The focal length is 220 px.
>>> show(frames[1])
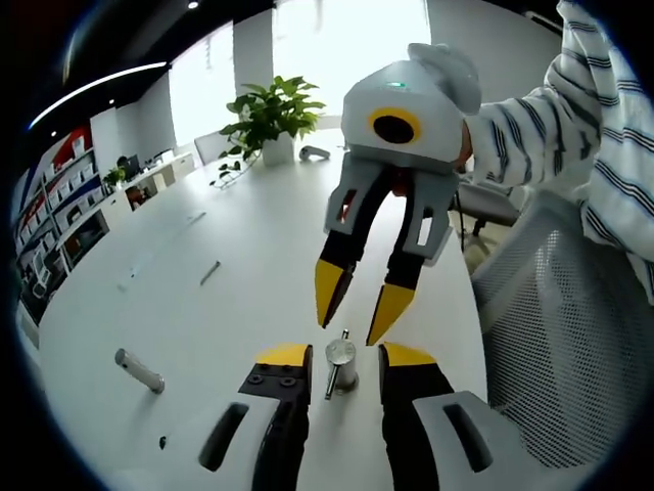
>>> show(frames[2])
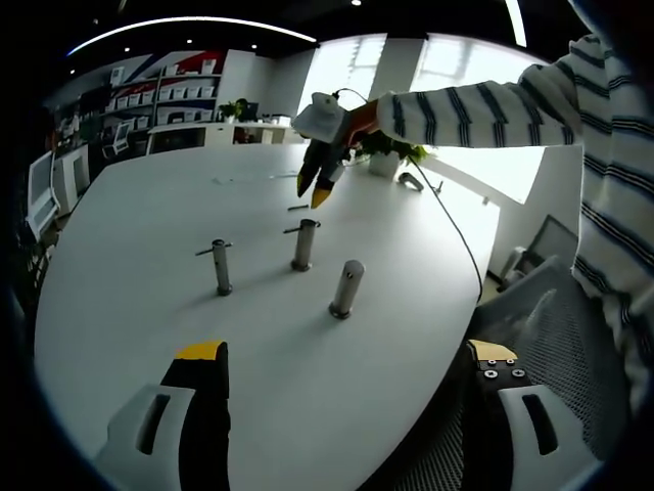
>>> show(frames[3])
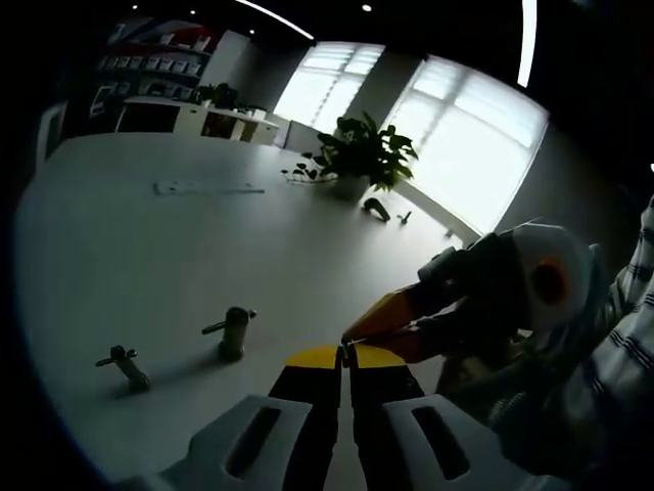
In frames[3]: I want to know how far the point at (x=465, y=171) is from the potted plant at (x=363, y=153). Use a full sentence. The potted plant at (x=363, y=153) lies at a distance from the point at (x=465, y=171) of about 1840 mm.
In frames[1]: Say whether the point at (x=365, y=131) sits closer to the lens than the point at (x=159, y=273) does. Yes
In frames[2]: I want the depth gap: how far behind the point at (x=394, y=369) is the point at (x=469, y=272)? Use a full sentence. The camera's distance to the point at (x=469, y=272) is greater than its distance to the point at (x=394, y=369) by 199 mm.
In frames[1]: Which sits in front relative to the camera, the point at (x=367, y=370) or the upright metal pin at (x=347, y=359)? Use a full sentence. Of the upright metal pin at (x=347, y=359) and the point at (x=367, y=370), the one nearer the lens is the upright metal pin at (x=347, y=359).
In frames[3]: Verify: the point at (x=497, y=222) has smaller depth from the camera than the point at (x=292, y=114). Yes
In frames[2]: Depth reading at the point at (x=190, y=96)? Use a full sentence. The z-distance from the camera to the point at (x=190, y=96) is 2722 mm.
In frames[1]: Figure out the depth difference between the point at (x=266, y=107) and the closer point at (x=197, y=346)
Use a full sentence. How much farther the point at (x=266, y=107) is than the point at (x=197, y=346) from the camera: 428 mm.
